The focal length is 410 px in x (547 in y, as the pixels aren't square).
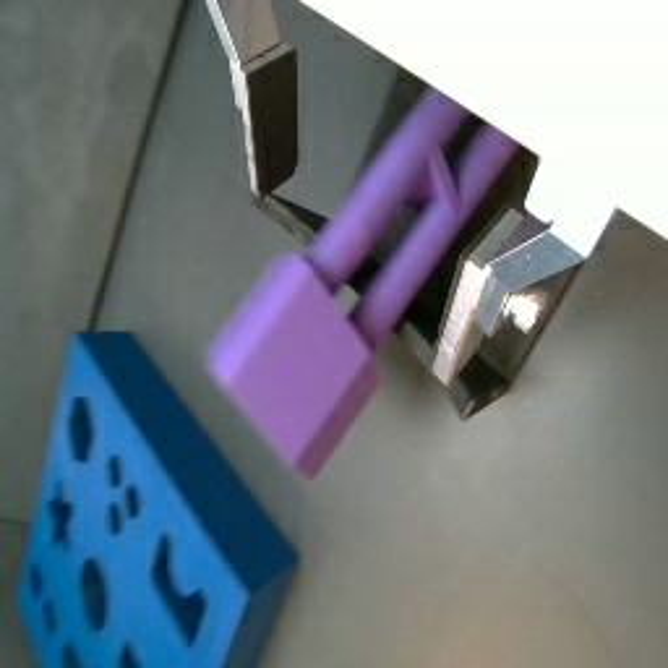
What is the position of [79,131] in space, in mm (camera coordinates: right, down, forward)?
(-211, -132, 346)

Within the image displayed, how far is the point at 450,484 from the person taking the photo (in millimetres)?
216

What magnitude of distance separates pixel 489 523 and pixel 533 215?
5.68 inches

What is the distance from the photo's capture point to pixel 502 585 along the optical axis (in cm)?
20.1

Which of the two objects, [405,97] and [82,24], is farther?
[82,24]

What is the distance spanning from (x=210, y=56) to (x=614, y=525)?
346 mm

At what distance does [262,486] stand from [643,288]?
0.769ft

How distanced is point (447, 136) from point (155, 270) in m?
0.28

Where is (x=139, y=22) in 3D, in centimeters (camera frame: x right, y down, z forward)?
(-15.0, -19.0, 32.6)

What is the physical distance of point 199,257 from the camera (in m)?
0.33

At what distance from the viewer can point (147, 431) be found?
289mm

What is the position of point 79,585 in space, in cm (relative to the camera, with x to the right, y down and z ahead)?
(-20.2, 15.3, 33.1)

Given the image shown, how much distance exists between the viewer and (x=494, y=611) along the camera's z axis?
0.666 ft

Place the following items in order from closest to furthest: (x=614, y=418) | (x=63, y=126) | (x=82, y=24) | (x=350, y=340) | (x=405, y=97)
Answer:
1. (x=350, y=340)
2. (x=614, y=418)
3. (x=405, y=97)
4. (x=82, y=24)
5. (x=63, y=126)

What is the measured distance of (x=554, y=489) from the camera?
18.9cm

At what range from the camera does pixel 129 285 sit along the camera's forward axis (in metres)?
0.38

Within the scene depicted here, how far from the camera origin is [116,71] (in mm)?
336

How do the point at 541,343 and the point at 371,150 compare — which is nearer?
the point at 541,343

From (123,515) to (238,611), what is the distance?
0.386 ft

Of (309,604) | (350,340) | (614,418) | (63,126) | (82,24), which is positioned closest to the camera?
(350,340)

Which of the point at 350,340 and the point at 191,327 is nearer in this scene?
the point at 350,340

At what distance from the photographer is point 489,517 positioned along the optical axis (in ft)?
0.67

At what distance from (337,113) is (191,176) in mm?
139
